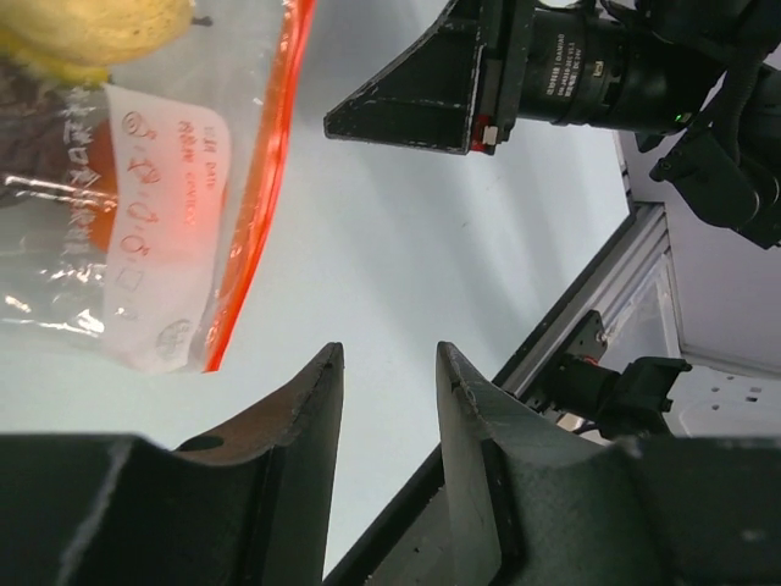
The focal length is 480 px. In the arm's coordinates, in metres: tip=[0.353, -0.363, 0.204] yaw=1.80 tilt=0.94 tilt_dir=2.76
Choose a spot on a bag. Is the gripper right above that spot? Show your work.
Bag: at (142, 177)
Spot straight below the gripper: (210, 290)
Offset right in the picture ~ -0.037 m
Offset up in the picture ~ 0.061 m
Picture right, in the arm's axes = (cos(yaw), sin(yaw)) = (cos(1.80), sin(1.80)) = (-0.227, 0.974)
Picture up, in the arm's axes = (-sin(yaw), cos(yaw)) = (-0.974, -0.227)
Move = offset right * picture right + offset up * picture up = -0.037 * (-0.227, 0.974) + 0.061 * (-0.974, -0.227) = (-0.051, -0.050) m
New position = tip + move = (0.353, -0.363) + (-0.051, -0.050) = (0.302, -0.413) m
Distance to move = sqrt((-0.051)**2 + (-0.050)**2) = 0.071 m
Lined up (within 0.02 m)? 0.071 >= 0.02, so no
